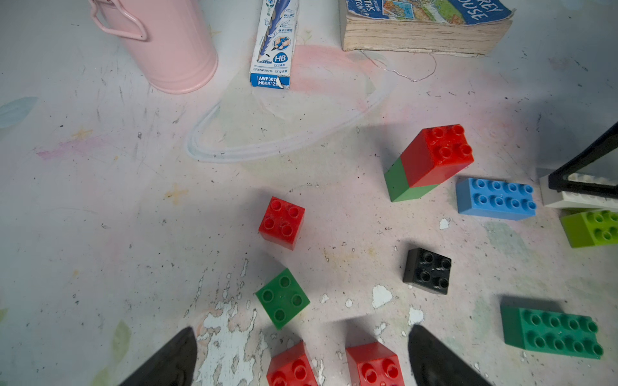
Q: If I tell the robot to shift its gripper leftward in the camera frame, will that help it reach the pink cup near (x=162, y=30)?
A: Yes
Q: Looking at this photo, which side of the pink cup near (x=162, y=30) holds the small green brick near (x=282, y=296), left or right?
A: Right
Q: If this photo were mirrored left-to-right, would the small green brick near (x=282, y=296) appear on the right or left of the book near (x=455, y=27)?
A: Right
Q: Leaving out the nearer of the book near (x=455, y=27) and the small green brick near (x=282, y=296) to the camera, is the book near (x=455, y=27) the one left?
A: Yes
Q: Of the right or left border of the picture, which does the book near (x=455, y=27) sit nearer to?
A: Right
Q: If both were the same real size, which would look smaller in the photo: the book near (x=455, y=27) or the small green brick near (x=282, y=296)?
A: The book
